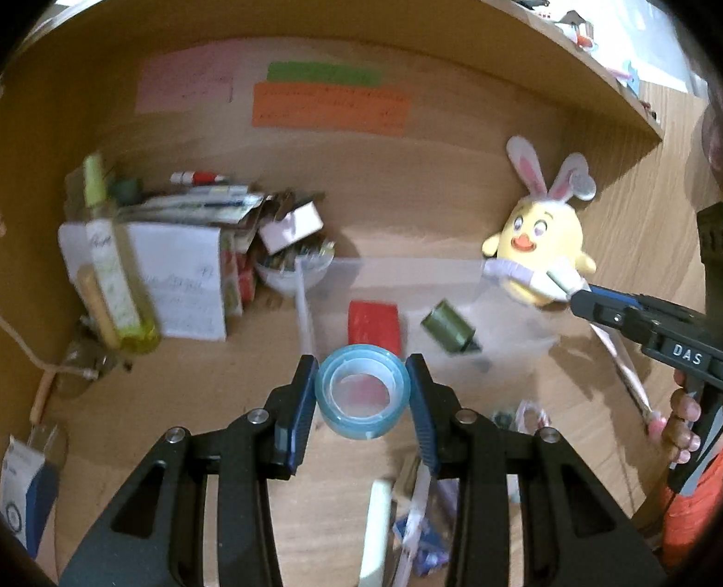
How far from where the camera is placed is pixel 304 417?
0.084 metres

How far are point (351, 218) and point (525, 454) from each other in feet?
1.285

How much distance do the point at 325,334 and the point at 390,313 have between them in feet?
0.255

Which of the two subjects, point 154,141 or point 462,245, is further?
point 462,245

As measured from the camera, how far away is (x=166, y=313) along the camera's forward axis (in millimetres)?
268

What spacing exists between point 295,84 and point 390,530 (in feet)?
1.552

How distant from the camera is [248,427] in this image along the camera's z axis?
0.230 ft

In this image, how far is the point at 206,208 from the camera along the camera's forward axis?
0.828 feet

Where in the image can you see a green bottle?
(111, 270)

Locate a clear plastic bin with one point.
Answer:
[410, 274]

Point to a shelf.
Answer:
[572,66]

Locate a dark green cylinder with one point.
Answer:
[449,326]

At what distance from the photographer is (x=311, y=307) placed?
34.3 cm

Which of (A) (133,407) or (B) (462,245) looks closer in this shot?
(A) (133,407)

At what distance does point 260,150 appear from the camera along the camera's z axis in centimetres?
32.6

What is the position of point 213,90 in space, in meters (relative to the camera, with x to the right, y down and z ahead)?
(-0.191, -0.261, 0.259)

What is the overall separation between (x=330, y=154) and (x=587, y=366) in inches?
18.95

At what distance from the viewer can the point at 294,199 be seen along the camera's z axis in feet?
1.088

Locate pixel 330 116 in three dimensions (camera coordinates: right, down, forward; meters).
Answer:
(-0.042, -0.232, 0.321)

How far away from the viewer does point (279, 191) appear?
0.365m

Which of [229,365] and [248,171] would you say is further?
[248,171]
